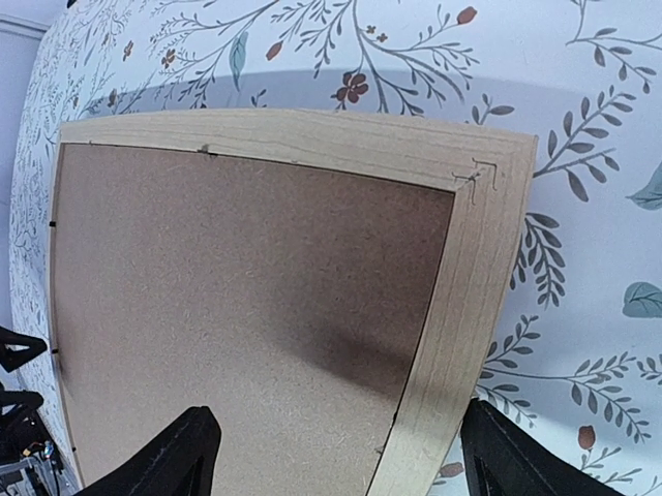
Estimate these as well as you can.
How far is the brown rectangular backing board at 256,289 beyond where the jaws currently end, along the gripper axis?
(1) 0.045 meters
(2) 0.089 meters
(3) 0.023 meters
1

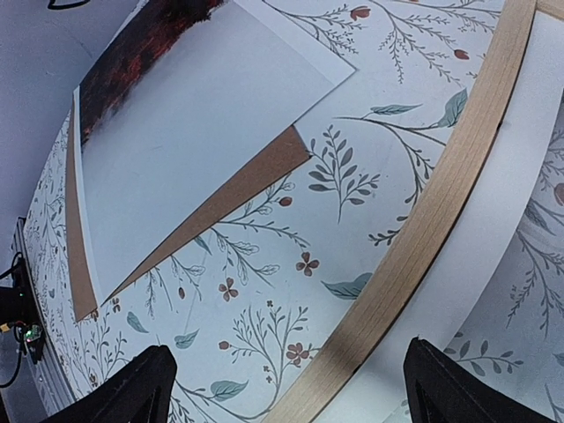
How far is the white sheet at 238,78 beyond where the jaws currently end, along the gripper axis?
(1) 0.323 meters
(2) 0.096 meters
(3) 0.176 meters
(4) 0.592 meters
3

